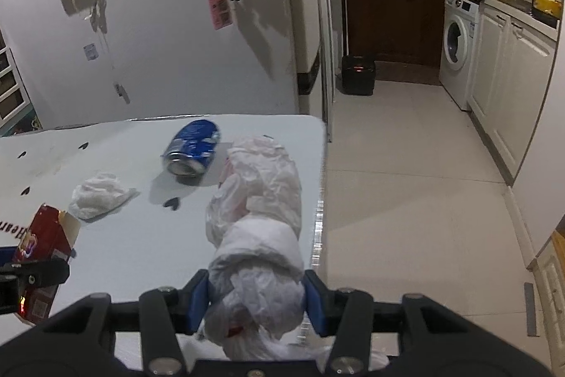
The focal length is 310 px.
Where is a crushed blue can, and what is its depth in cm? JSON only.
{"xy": [191, 152], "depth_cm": 44.3}
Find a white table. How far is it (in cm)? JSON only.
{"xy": [135, 227], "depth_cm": 42.0}
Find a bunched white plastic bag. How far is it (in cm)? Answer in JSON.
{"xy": [260, 227], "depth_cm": 12.5}
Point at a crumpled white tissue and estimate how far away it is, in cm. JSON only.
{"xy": [99, 197], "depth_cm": 43.6}
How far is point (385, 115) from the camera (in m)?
1.930
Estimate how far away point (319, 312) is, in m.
0.098
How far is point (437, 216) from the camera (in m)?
1.278
